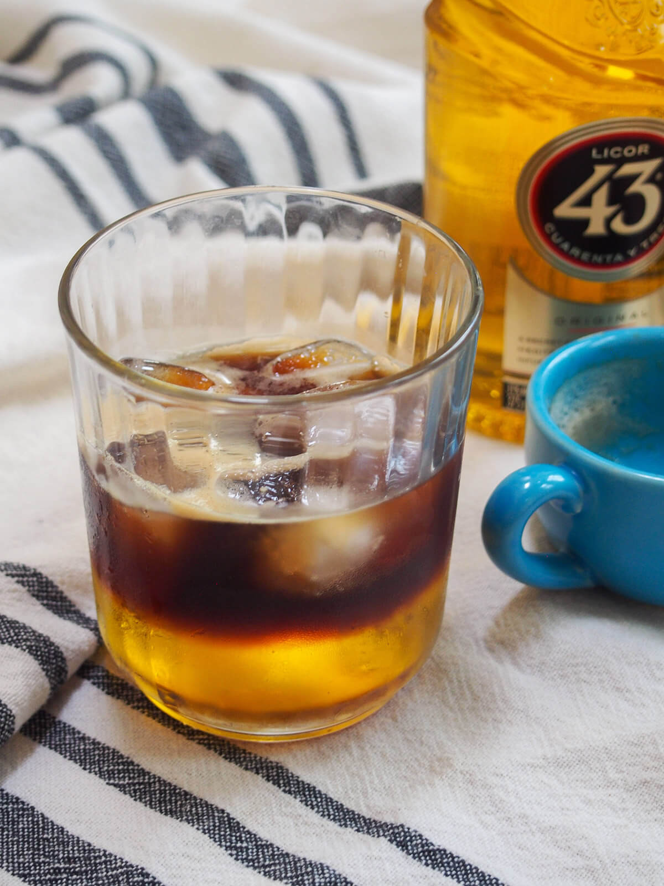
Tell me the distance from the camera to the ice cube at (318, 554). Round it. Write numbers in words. Thirty-two centimetres
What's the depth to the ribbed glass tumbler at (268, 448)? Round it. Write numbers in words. Thirty-two centimetres
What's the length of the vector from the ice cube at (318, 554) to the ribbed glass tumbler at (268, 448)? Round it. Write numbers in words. Two centimetres
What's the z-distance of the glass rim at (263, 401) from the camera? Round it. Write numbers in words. Thirty centimetres
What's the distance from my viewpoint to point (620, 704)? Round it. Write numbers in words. Thirty-seven centimetres
